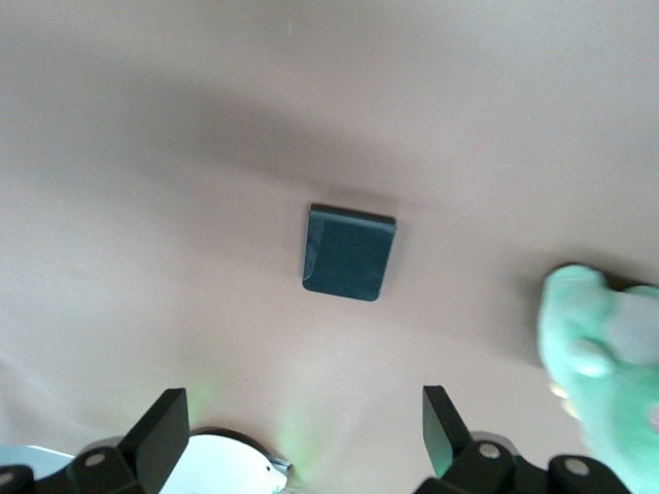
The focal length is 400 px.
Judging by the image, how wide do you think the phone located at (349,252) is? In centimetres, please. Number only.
7.0
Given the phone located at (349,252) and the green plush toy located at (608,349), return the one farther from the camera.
phone
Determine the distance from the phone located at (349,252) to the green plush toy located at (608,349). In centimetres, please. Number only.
19.2
